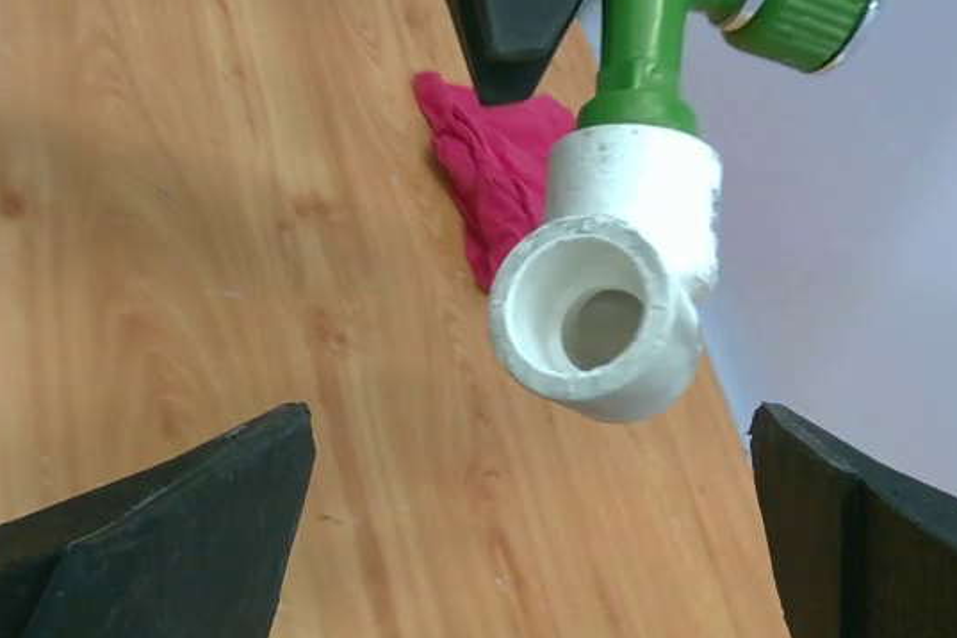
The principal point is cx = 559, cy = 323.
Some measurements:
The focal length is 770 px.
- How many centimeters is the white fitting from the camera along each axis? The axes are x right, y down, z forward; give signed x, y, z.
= 0.9, -0.9, 14.3
